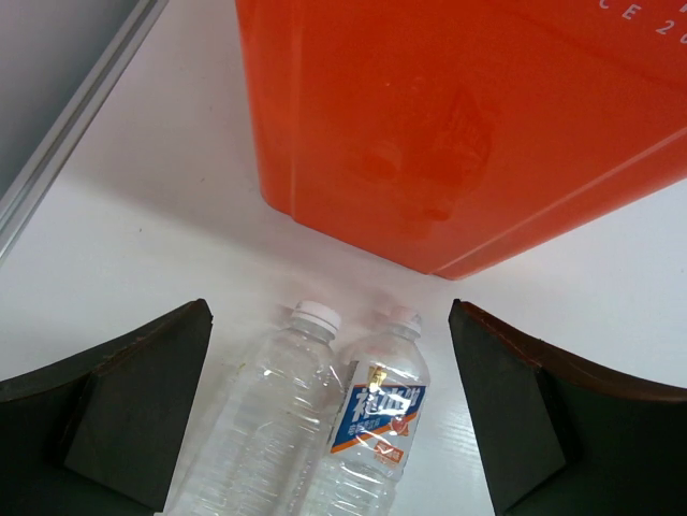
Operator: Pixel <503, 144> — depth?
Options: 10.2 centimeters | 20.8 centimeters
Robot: 20.8 centimeters
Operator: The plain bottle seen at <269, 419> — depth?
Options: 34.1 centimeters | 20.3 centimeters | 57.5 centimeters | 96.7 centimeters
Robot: 34.1 centimeters
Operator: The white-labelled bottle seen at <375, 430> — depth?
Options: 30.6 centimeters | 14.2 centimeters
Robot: 30.6 centimeters
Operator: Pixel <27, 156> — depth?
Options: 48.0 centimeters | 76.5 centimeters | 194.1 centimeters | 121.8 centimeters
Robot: 48.0 centimeters
